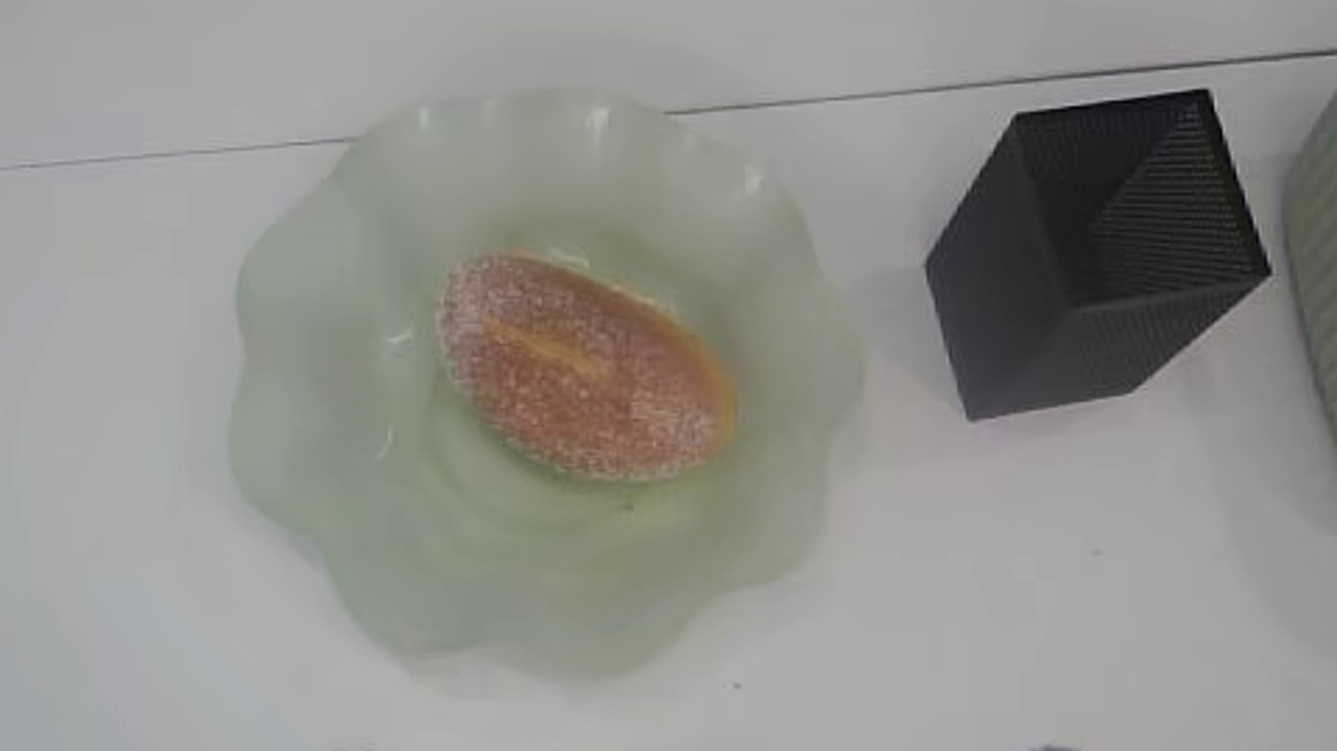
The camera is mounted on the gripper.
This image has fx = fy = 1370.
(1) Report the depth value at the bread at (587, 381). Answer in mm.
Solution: approximately 466mm
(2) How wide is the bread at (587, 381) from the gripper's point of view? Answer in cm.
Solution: approximately 6.4cm
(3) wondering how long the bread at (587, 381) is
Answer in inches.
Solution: approximately 4.5in
